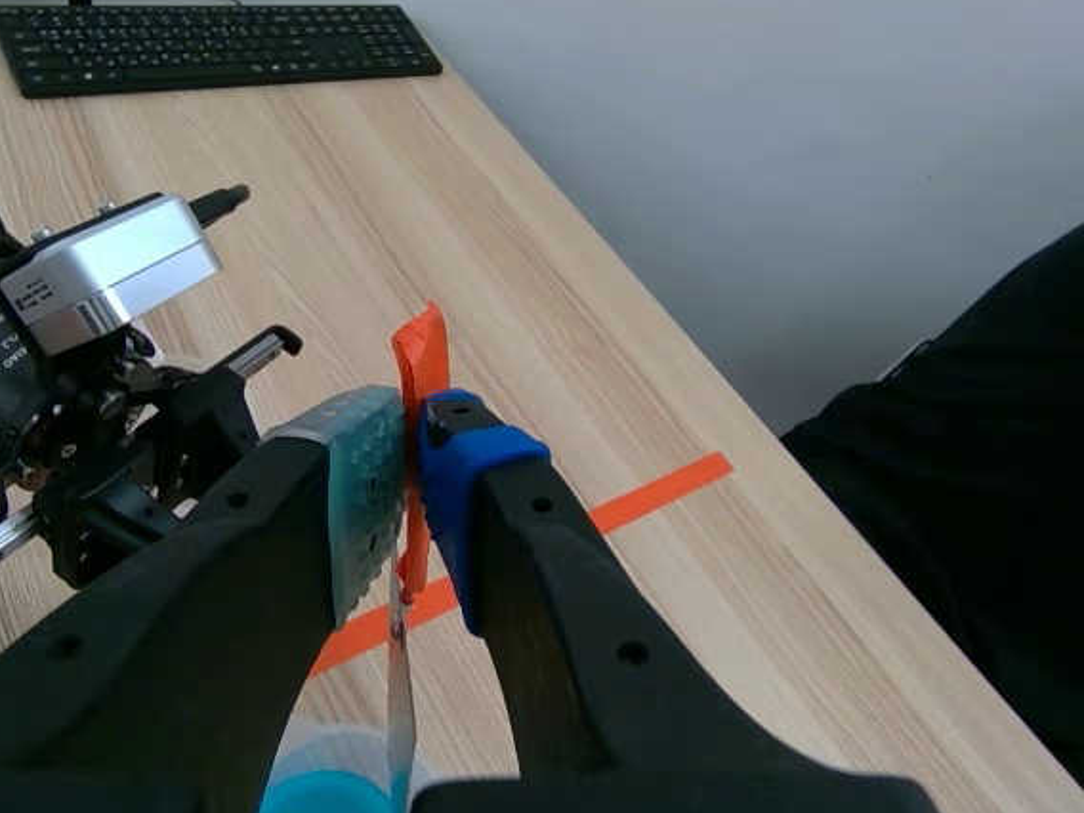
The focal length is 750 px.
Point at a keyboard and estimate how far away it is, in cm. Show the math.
Pixel: (207, 42)
Opposite edges: (2, 51), (432, 51)
Span in pixels = 432 - 2 = 430 px
Actual span ≈ 40.8 cm
Distance from the camera = focal length · actual span / span in pixels = 750 · 40.8 / 430 = 71.2 cm
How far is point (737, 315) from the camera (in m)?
1.098
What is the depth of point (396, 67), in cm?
78.3
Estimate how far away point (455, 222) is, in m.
0.669
